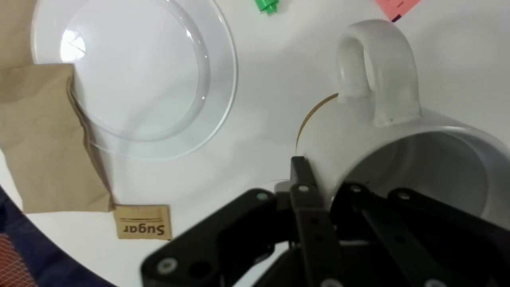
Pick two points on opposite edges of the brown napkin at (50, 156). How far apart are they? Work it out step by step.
True span ≈ 15.9 cm
Edges: (24, 66), (66, 210)
Span in pixels = sqrt((66 - 24)^2 + (210 - 66)^2) = 150 px
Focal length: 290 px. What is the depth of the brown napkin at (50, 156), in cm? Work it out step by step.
Distance from the camera = focal length * true span / span in pixels = 290 * 15.9 / 150 = 30.7 cm
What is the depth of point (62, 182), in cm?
31.0
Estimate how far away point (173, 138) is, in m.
0.29
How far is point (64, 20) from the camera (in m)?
0.25
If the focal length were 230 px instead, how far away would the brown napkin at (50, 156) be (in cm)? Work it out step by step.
Distance from the camera = focal length * true span / span in pixels = 230 * 15.9 / 150 = 24.4 cm
